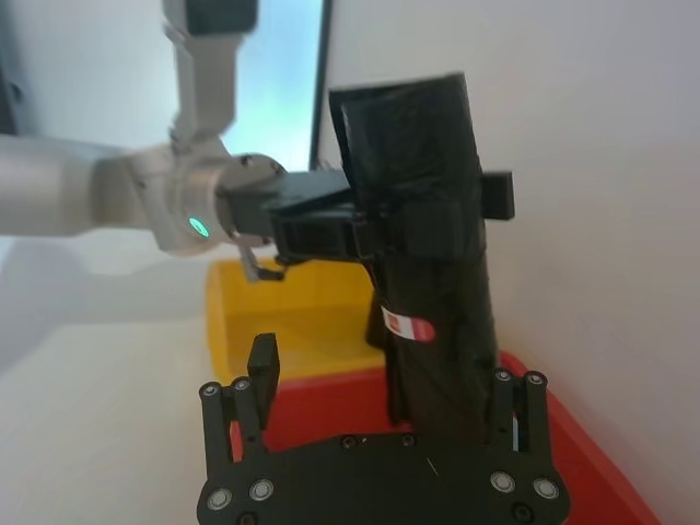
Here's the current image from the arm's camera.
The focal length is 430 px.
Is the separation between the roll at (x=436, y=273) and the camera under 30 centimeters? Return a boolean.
true
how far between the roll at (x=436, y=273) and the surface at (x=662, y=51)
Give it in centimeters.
~24.7 centimeters
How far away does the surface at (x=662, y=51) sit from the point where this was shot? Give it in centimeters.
~27.3 centimeters
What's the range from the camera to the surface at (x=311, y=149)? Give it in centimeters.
~88.9 centimeters
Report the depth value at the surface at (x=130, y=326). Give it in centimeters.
~44.5 centimeters
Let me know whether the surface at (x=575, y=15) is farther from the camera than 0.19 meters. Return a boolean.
true
